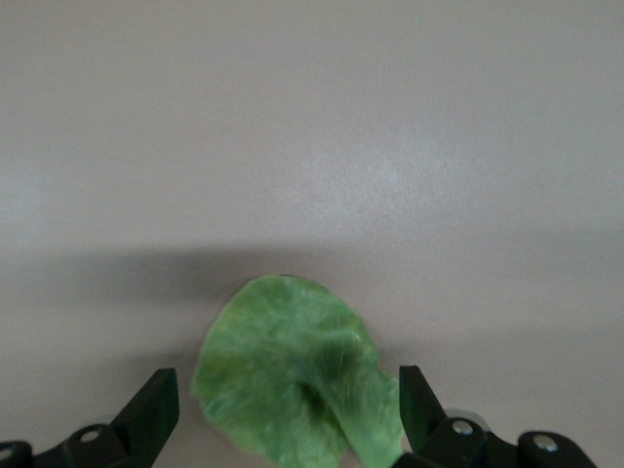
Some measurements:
**Camera-to-surface at (51, 116) range in centimetres? Just the number.**
20.6

**Camera-to-leaf near (297, 389) range in centimetres? Just the number.**
21.5

**Camera-to-surface at (587, 48) range in centimetres? Just the number.**
20.9

**Camera-to-surface at (226, 129) range in centimetres? Just the number.**
20.8

**Camera-to-surface at (347, 449) range in centimetres? Just the number.**
21.7

**Camera-to-surface at (358, 453) range in centimetres? Just the number.**
21.4

**Along the viewing direction, how far away is the surface at (425, 185) in centimetres? Just the number.**
21.1

